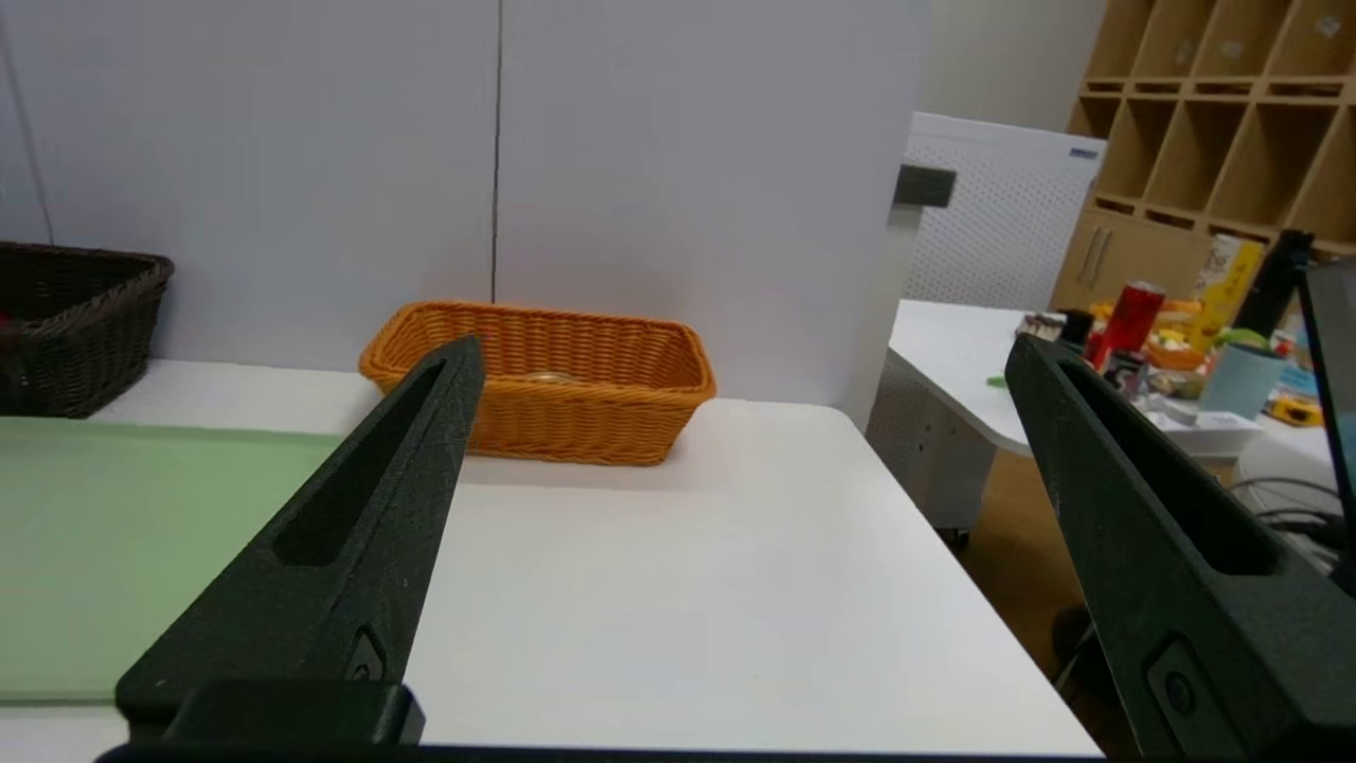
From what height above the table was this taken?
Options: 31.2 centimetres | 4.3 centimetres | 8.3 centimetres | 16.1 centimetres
31.2 centimetres
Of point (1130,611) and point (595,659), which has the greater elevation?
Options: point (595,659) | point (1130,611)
point (1130,611)
